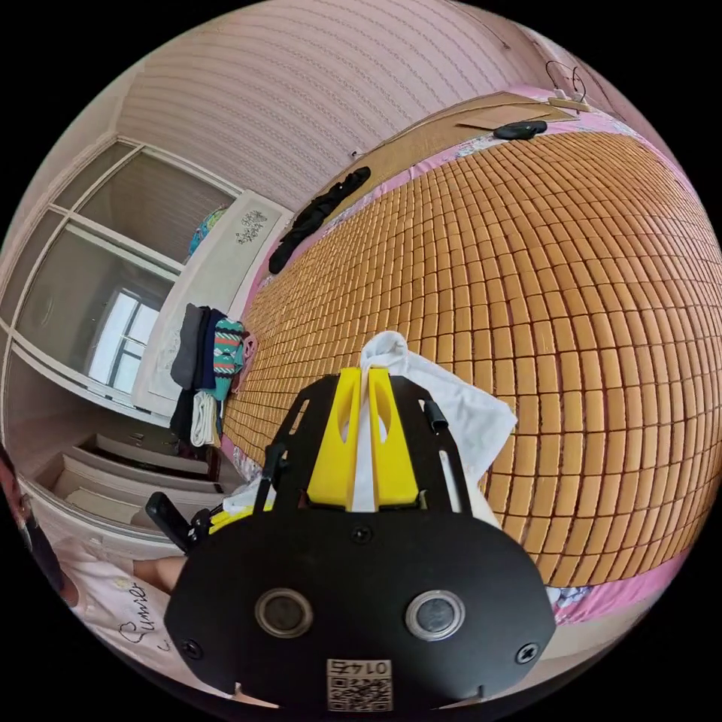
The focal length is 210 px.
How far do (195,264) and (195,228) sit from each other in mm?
648

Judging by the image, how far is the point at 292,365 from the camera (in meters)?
0.50

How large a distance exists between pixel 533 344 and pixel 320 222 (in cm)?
96.9

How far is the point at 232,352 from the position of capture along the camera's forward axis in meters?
0.68

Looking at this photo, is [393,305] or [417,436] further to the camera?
[393,305]

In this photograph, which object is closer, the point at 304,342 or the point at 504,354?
the point at 504,354

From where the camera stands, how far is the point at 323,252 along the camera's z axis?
653 millimetres

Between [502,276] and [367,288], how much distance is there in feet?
0.83

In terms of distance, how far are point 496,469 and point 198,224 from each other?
2.29 metres

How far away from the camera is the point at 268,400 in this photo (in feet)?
1.74

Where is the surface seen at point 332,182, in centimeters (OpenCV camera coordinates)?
(-17.7, -128.7, 113.1)

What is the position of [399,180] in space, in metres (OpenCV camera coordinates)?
(0.129, -0.578, 0.496)

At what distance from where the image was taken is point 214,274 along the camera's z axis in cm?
113.2

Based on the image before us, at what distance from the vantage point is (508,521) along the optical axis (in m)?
0.13

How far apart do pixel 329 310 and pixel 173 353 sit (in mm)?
1122

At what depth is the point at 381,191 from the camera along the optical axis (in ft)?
1.77

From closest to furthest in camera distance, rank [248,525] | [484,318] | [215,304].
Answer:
[248,525] < [484,318] < [215,304]

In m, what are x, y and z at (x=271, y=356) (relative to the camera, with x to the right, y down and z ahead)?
(-0.270, -0.036, 0.624)

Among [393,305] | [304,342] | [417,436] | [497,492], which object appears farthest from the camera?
[304,342]

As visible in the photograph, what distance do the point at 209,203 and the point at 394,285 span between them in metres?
2.13

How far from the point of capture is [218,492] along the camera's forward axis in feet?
6.39

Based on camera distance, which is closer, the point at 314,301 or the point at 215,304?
the point at 314,301

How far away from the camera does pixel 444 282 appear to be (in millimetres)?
276
